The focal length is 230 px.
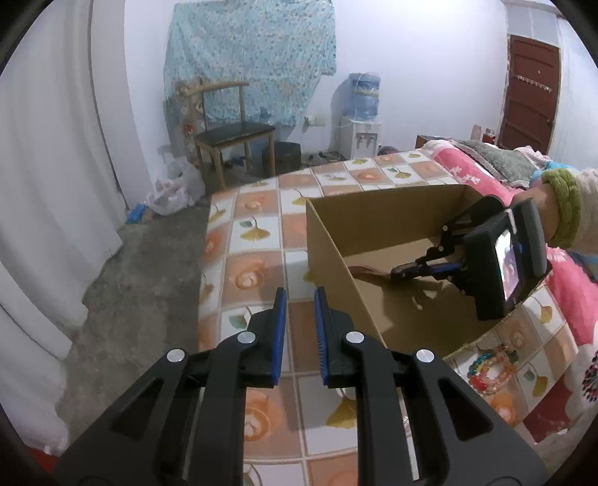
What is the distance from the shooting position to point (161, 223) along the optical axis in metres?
1.185

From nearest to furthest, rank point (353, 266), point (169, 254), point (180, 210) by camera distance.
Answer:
point (353, 266)
point (169, 254)
point (180, 210)

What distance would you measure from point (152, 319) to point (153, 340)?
93mm

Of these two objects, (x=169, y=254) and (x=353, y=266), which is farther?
(x=169, y=254)

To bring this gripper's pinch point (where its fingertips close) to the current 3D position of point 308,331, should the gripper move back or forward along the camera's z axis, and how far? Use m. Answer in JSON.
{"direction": "forward", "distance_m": 0.134}

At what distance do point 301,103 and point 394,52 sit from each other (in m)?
0.969

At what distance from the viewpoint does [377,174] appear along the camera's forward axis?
589mm

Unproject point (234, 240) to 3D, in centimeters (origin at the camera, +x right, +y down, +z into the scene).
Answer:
(-11.9, 0.4, 39.3)

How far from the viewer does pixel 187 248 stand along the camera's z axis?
3.403 ft

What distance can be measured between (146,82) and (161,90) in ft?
0.830

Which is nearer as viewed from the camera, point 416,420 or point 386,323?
point 416,420

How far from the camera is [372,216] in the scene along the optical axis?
0.311 meters

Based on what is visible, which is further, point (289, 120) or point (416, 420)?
point (289, 120)

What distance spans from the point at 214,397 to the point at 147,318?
0.951m

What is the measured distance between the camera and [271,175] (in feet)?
4.575

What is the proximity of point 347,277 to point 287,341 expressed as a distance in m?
0.124

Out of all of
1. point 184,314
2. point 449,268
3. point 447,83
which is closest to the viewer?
point 449,268

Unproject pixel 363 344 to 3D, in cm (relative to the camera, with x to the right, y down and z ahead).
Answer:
(2.2, 3.8, 7.3)

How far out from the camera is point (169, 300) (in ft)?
2.672

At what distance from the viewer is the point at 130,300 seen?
78.8cm

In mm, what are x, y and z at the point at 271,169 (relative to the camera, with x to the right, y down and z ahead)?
(-187, -424, 1364)

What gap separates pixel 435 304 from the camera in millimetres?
269

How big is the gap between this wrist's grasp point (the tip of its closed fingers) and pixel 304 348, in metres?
0.150

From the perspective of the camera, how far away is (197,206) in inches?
51.50

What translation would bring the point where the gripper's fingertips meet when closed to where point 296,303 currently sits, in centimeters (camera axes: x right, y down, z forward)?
(-0.7, 5.1, 16.5)

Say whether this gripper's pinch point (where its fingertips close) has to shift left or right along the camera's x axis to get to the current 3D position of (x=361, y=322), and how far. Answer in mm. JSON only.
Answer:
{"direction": "right", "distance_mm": 47}
